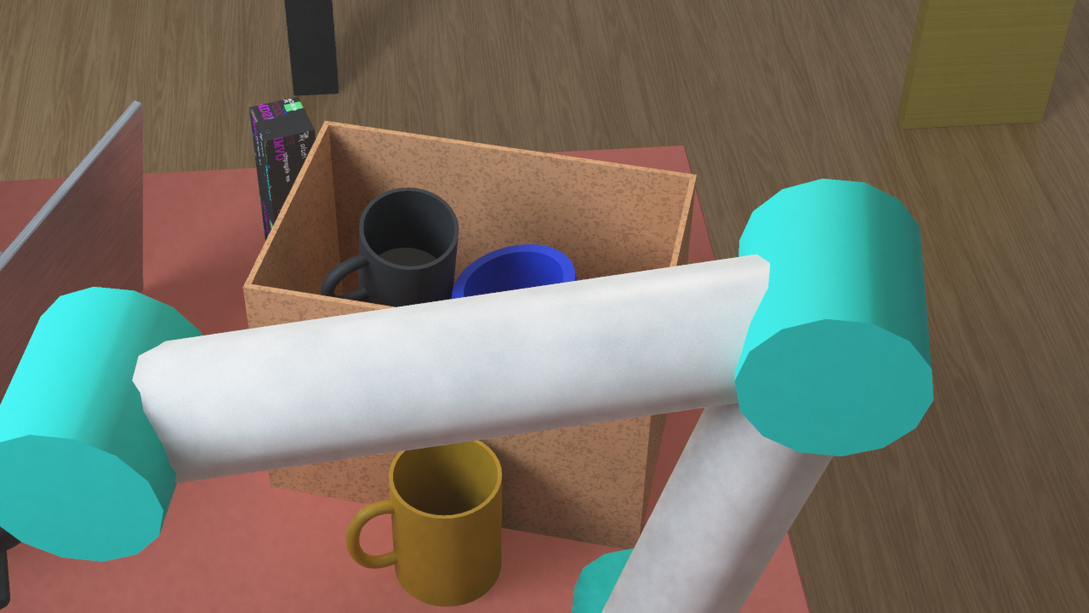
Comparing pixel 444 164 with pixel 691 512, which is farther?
pixel 444 164

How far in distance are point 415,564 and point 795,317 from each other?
575mm

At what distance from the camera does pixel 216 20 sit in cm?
311.8

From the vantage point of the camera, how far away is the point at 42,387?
79.8 cm

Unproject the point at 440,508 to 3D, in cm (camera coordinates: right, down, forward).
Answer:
(-8.2, 15.8, 134.1)

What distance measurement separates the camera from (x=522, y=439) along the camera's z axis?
1278 mm

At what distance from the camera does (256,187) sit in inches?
64.94

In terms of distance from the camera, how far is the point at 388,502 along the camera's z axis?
125.3 centimetres

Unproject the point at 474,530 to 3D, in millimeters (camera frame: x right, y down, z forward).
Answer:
(-51, 163, 1245)

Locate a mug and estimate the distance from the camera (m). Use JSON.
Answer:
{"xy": [440, 543], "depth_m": 1.246}

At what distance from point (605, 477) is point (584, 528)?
0.216 ft

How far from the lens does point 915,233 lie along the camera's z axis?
837 mm

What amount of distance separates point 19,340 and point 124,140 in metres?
0.181

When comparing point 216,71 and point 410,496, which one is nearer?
point 410,496

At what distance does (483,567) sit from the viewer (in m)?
1.283

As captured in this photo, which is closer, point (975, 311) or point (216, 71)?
point (975, 311)

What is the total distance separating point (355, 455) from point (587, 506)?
1.686 ft

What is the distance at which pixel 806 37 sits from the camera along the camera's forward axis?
122.73 inches
